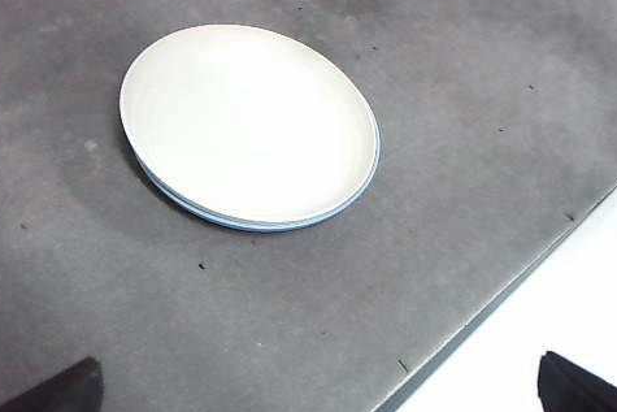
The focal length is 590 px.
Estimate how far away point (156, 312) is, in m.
0.395
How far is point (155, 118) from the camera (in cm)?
45.9
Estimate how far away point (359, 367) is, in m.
0.403
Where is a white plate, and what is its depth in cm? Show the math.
Position in the image: (242, 121)
Opposite edges: (126, 76), (370, 177)
Apparent size = √((370 − 126)² + (177 − 76)²) = 264 px
True size ≈ 20.3 cm
Depth = focal length × true size ÷ apparent size = 590 × 20.3 ÷ 264 = 45.4 cm
